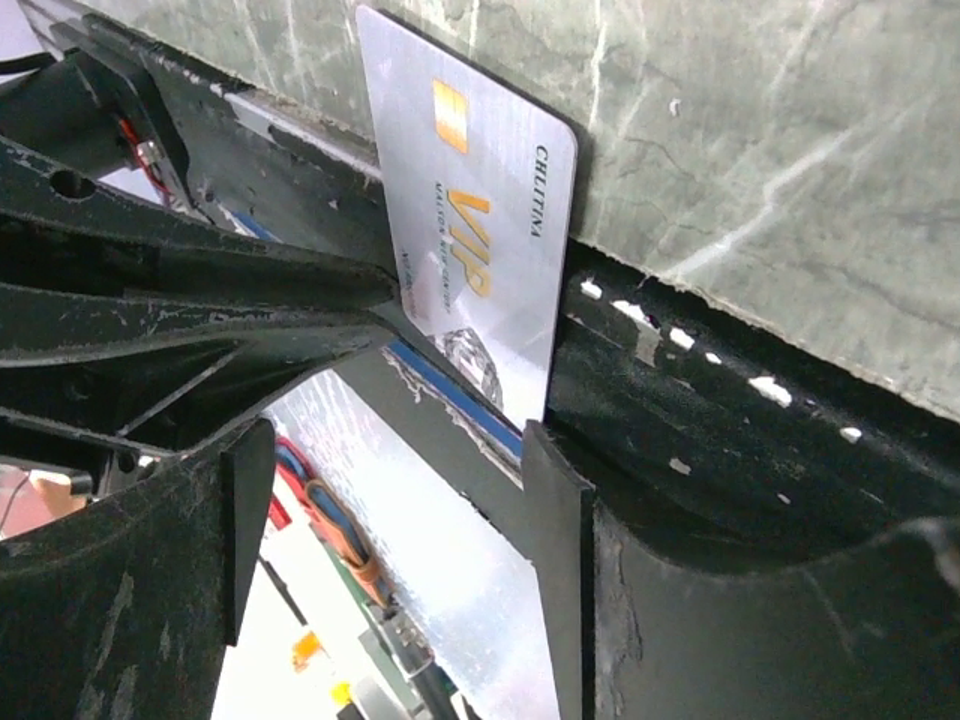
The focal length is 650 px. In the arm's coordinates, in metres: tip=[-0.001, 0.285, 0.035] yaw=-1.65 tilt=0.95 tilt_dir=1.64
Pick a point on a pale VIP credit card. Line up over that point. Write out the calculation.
Pale VIP credit card: pixel (476, 153)
Spot straight below the gripper: (486, 383)
Offset right in the image ~ -0.011 m
Offset up in the image ~ 0.060 m
Image right, in the arm's axes = (cos(yaw), sin(yaw)) = (cos(-1.65), sin(-1.65)) = (-0.079, -0.997)
Image up, in the arm's axes = (-sin(yaw), cos(yaw)) = (0.997, -0.079)
Move = offset right * image right + offset up * image up = -0.011 * (-0.079, -0.997) + 0.060 * (0.997, -0.079) = (0.061, 0.006) m
New position = tip + move = (-0.001, 0.285) + (0.061, 0.006) = (0.060, 0.291) m
Length of the move = sqrt(0.061**2 + 0.006**2) = 0.061 m
Lined up already (within 0.02 m)? 0.061 >= 0.02, so no
